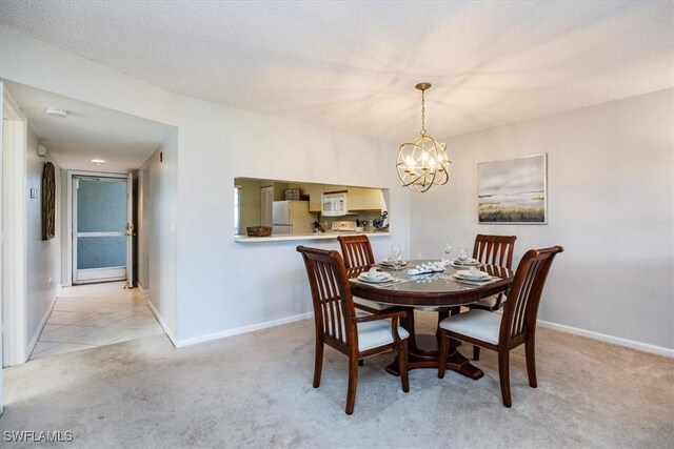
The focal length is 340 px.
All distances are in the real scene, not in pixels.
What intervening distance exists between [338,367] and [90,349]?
2277 millimetres

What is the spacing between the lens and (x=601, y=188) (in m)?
3.34

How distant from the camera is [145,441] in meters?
1.81

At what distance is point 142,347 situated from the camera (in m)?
3.11

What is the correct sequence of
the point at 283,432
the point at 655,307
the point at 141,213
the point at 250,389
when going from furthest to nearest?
the point at 141,213 > the point at 655,307 > the point at 250,389 > the point at 283,432

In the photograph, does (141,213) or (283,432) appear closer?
(283,432)

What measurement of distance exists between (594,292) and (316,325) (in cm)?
290

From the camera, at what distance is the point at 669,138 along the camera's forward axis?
2.95 metres

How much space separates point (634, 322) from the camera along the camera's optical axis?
3127mm

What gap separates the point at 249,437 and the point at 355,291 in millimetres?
1033

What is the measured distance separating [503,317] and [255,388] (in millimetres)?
1731

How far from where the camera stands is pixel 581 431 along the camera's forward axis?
1.88m

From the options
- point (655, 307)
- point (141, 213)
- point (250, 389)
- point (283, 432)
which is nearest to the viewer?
point (283, 432)

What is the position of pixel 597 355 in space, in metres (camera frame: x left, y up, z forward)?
(-2.25, -1.14, 2.92)

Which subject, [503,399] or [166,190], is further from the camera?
[166,190]

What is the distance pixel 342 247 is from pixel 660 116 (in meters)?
3.07

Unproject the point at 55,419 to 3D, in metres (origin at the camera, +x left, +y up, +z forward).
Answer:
(1.67, -1.15, 2.00)

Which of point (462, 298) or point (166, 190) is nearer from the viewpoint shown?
point (462, 298)

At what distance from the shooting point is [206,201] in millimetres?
3266

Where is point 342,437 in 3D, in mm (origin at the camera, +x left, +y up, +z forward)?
(-31, -1160, 1834)

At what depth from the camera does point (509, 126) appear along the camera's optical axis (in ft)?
13.1

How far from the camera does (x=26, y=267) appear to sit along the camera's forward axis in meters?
2.82

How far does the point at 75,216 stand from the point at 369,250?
543 cm
